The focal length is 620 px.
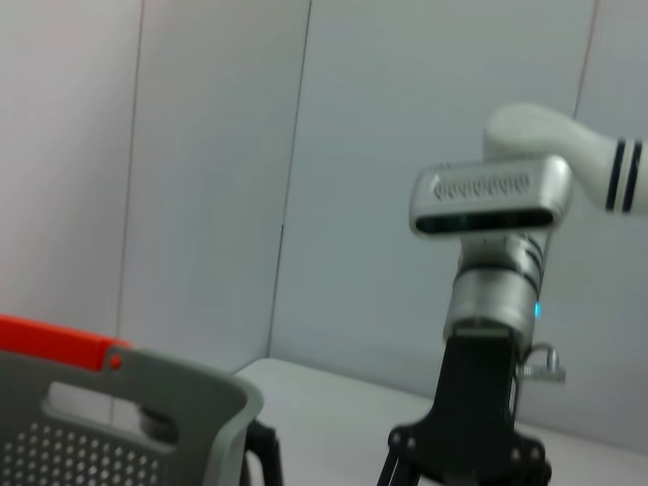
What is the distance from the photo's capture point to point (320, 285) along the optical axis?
0.98 meters

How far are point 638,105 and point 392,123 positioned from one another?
322 millimetres

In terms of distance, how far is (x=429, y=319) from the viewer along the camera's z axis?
0.92m

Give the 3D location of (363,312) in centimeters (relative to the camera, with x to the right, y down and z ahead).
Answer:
(7.2, 10.2, 95.9)

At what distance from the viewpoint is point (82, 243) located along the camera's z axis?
57.4 cm

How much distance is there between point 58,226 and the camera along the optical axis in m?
0.54

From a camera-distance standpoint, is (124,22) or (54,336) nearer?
(54,336)

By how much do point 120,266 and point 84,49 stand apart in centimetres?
21.4

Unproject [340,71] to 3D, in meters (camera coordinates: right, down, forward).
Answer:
(0.035, -0.267, 0.937)

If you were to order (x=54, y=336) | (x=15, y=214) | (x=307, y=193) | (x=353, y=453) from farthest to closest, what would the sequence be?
(x=307, y=193) → (x=353, y=453) → (x=15, y=214) → (x=54, y=336)

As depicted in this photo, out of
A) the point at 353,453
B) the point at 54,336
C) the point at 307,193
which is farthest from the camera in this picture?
the point at 307,193

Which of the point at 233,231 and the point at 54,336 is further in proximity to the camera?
the point at 233,231

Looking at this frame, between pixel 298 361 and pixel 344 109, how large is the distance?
41.1 centimetres

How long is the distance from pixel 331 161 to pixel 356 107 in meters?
0.09

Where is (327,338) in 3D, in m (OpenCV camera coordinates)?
(0.016, 0.147, 0.987)

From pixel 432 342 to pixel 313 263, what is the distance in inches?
8.74

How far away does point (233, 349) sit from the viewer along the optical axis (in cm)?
90.5

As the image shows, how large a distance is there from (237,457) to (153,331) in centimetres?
38.8

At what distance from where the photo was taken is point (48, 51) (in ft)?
1.65

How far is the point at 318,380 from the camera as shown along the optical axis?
3.071 ft

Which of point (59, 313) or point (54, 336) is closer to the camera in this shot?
point (54, 336)

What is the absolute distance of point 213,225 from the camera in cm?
79.6

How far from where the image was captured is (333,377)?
959mm
